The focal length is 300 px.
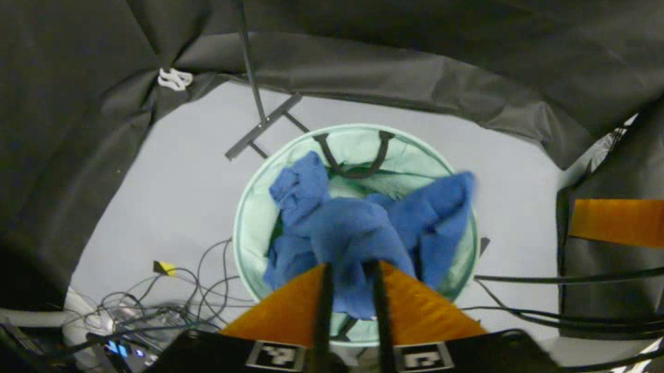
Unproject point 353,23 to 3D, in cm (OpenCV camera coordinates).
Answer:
(4.5, -45.3, 62.1)

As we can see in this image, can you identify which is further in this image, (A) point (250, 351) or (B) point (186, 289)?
(B) point (186, 289)

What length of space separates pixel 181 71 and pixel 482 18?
0.947m

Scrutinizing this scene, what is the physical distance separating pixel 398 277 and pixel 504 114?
33.65 inches

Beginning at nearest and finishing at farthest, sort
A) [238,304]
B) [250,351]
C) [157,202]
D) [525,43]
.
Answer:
[250,351] → [525,43] → [238,304] → [157,202]

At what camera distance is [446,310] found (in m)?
0.113

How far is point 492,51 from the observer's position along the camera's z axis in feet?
1.982

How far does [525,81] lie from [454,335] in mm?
826

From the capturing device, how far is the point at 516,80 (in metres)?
0.657

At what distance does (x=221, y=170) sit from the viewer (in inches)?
34.02

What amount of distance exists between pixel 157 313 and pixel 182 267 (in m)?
0.201

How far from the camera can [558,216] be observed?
75.8 cm

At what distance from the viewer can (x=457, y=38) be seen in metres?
0.600

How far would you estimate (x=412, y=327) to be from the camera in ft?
0.342

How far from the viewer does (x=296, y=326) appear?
110 millimetres

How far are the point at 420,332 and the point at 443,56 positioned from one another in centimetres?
80.4

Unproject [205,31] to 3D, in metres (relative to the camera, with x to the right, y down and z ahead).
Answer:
(-0.407, -0.514, 0.727)

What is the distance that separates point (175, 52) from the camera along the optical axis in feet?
2.461

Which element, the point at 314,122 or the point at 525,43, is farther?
the point at 314,122

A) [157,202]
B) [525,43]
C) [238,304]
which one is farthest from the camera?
[157,202]

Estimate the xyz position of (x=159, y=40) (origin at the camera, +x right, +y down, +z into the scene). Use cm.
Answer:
(-53.9, -46.3, 67.0)

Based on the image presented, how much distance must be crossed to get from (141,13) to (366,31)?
64.2 centimetres

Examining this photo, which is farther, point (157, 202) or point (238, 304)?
point (157, 202)
